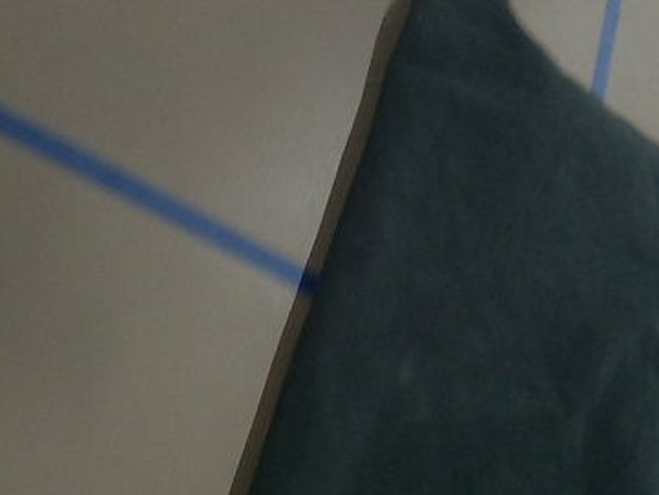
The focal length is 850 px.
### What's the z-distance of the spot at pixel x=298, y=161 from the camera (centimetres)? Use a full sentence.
Measured from the camera, the spot at pixel x=298, y=161 is 33.5cm away.

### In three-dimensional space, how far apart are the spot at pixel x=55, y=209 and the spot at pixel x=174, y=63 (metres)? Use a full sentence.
The straight-line distance between the spot at pixel x=55, y=209 and the spot at pixel x=174, y=63 is 0.075m.

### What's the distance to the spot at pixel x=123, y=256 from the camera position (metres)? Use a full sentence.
Relative to the camera, the spot at pixel x=123, y=256 sits at a depth of 0.285m.

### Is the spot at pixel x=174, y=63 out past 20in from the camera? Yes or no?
No

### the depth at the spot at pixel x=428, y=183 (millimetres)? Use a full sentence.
Measured from the camera, the spot at pixel x=428, y=183 is 362mm away.

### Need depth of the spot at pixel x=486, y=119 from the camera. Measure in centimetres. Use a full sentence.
From where the picture was taken, the spot at pixel x=486, y=119 is about 37.9cm away.

